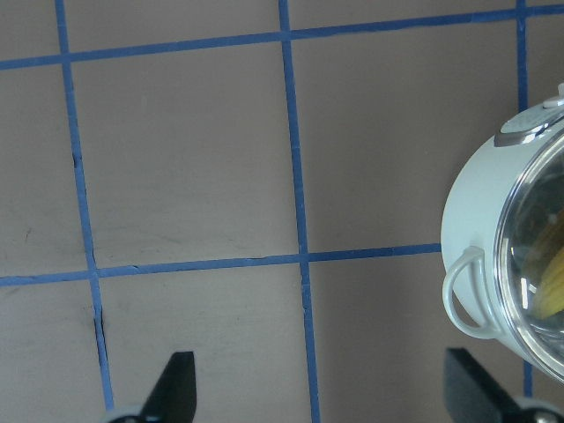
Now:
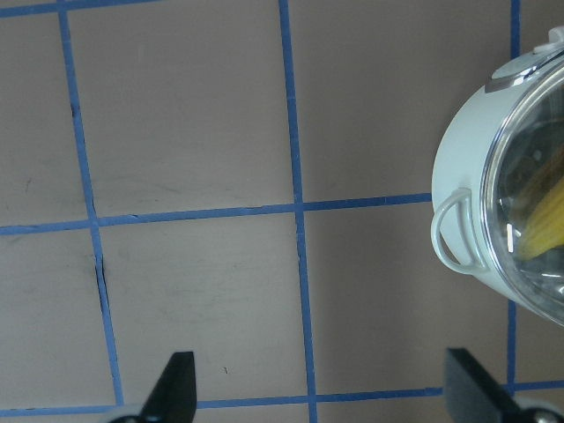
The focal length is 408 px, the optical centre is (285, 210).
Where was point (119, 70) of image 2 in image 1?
[122, 121]
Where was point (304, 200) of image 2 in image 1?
[309, 250]
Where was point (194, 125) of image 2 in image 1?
[197, 175]
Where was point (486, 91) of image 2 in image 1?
[496, 144]
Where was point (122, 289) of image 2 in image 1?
[121, 342]
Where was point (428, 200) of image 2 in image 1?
[437, 250]
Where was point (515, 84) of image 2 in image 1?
[527, 140]
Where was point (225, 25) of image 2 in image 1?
[228, 75]
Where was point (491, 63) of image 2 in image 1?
[498, 112]
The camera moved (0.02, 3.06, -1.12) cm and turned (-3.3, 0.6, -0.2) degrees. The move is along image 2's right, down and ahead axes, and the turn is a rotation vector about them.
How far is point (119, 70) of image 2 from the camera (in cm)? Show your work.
In image 1: (122, 121)
Lens distortion: small
Corrected for the turn = (122, 121) rotated by (3.3, -0.6, 0.2) degrees = (115, 95)
Parallax in y = 95 − 70 = 25 px
Pixels from centre = 95 − 210 = -115 px
Depth = (focal length × move down − pixels from centre × move ahead) ÷ parallax = (408 × 3.06 − (-115) × (-1.12)) ÷ 25 = (1248.48 − 128.8) ÷ 25 = 1119.68 ÷ 25 = 44.8 cm
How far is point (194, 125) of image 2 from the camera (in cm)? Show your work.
In image 1: (197, 175)
Lens distortion: small
Corrected for the turn = (197, 175) rotated by (3.3, -0.6, 0.2) degrees = (192, 151)
Parallax in y = 151 − 125 = 26 px
Pixels from centre = 151 − 210 = -59 px
Depth = (focal length × move down − pixels from centre × move ahead) ÷ parallax = (408 × 3.06 − (-59) × (-1.12)) ÷ 26 = (1248.48 − 66.08) ÷ 26 = 1182.4 ÷ 26 = 45.5 cm
